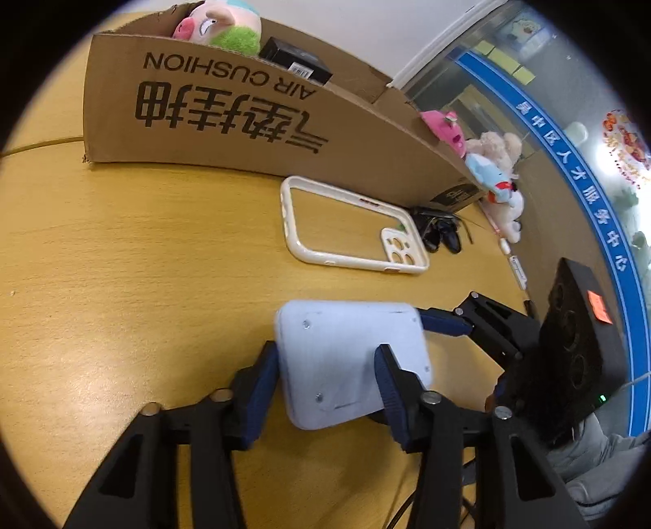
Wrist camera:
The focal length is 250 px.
Prompt: Can you tell if the spot at column 482, row 200 is more than 1m away from the camera? Reply YES or NO.
Response: NO

Prompt: Depth to the spot at column 523, row 276, please.
Response: approx. 0.572m

Prompt: Locate the table with one point.
Response: column 123, row 252

